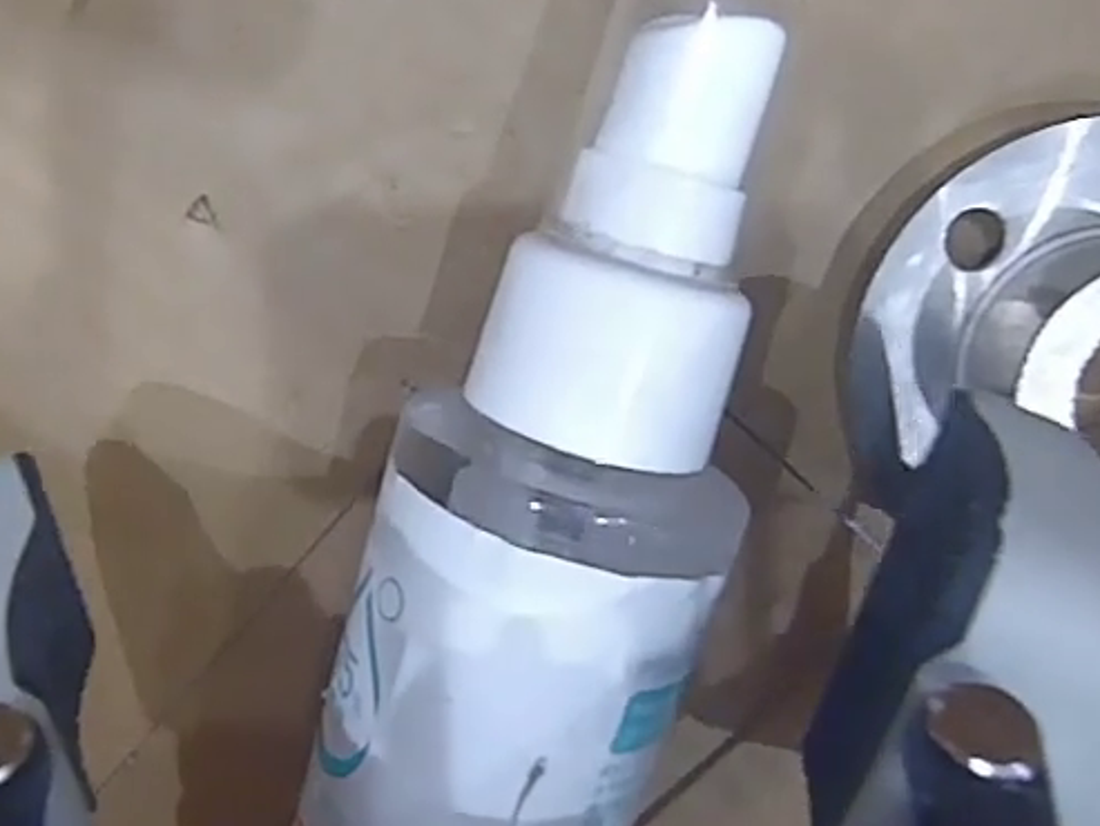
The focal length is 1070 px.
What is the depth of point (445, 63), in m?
0.117
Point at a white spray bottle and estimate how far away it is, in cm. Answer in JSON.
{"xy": [558, 519], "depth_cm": 9.9}
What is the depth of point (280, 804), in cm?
14.7
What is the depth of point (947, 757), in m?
0.078
